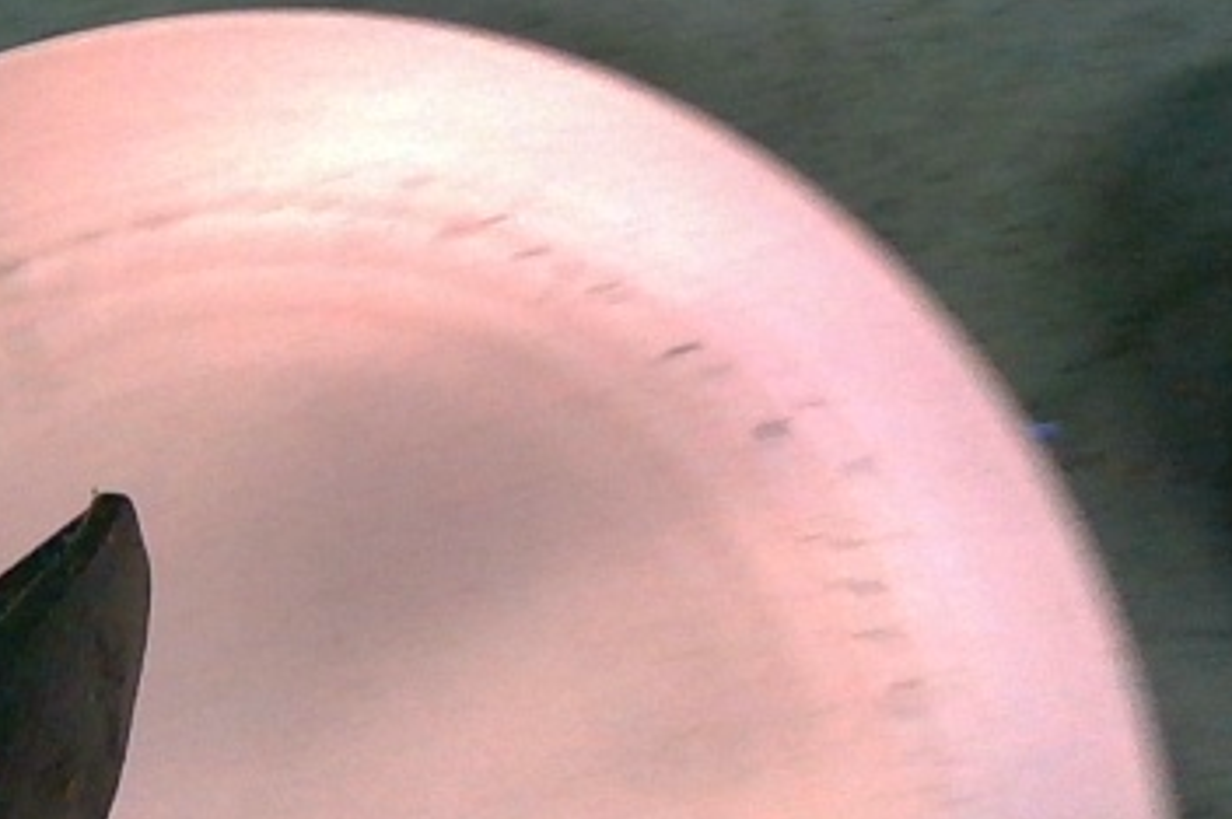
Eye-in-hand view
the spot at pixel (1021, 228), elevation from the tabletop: 0 millimetres
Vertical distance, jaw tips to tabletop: 107 millimetres
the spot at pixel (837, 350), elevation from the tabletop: 19 millimetres
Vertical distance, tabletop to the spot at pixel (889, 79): 0 millimetres
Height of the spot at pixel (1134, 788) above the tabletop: 29 millimetres
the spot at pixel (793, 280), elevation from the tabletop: 22 millimetres
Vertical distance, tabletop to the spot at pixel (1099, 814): 25 millimetres
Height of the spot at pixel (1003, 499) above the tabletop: 27 millimetres
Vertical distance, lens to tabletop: 206 millimetres
